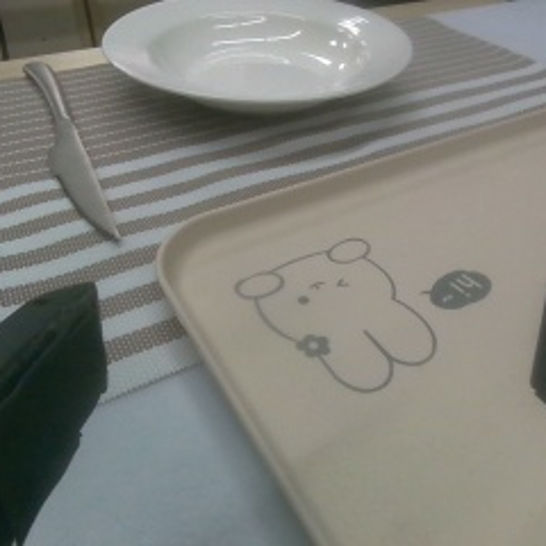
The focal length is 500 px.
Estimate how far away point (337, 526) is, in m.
0.14
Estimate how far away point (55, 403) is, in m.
0.07
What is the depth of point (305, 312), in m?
0.20
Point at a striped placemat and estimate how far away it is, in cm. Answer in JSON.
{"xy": [187, 158], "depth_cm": 28.5}
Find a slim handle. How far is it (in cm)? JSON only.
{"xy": [37, 69], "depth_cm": 36.1}
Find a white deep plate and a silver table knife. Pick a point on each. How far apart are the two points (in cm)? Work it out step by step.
White deep plate: at (251, 55), depth: about 38.5 cm
Silver table knife: at (71, 167), depth: about 27.4 cm
Gap across the image: about 14.7 cm
Depth gap = 38.5 - 27.4 = 11.1 cm
Distance = sqrt(gap across the image^2 + depth gap^2) = sqrt(14.7^2 + 11.1^2) = 18.4 cm
